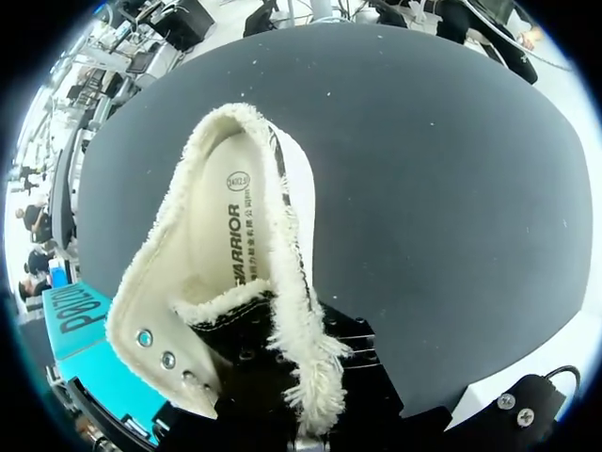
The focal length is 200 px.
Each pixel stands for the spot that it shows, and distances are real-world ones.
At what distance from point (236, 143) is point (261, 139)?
25mm

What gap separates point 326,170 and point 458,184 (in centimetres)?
10.0

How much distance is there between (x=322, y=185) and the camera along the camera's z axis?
12.8 centimetres

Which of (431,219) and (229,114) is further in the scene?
(431,219)

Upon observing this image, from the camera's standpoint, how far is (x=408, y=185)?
0.391 feet

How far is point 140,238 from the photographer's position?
16.0 centimetres

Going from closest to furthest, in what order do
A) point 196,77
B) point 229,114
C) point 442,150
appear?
point 229,114, point 442,150, point 196,77

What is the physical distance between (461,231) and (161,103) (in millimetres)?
329

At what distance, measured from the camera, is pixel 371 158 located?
4.81 inches

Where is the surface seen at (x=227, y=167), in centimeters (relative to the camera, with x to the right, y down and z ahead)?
(-4.8, -3.9, 10.8)

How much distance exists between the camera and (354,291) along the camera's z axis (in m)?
0.13

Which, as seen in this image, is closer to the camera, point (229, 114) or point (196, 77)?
point (229, 114)

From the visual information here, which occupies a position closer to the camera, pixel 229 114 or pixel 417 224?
pixel 229 114

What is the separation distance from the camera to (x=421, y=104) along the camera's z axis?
113 mm

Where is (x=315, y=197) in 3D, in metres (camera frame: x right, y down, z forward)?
(0.006, -0.022, 0.129)

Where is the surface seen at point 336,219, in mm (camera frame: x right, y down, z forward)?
(19, -8, 128)

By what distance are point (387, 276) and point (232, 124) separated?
13.7cm

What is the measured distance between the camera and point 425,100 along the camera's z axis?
0.367ft

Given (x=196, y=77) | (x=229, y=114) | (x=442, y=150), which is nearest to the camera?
(x=229, y=114)

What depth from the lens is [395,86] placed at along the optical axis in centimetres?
11.5

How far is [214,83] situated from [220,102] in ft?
0.11

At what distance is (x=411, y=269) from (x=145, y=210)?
0.25 metres

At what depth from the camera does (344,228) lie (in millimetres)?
127
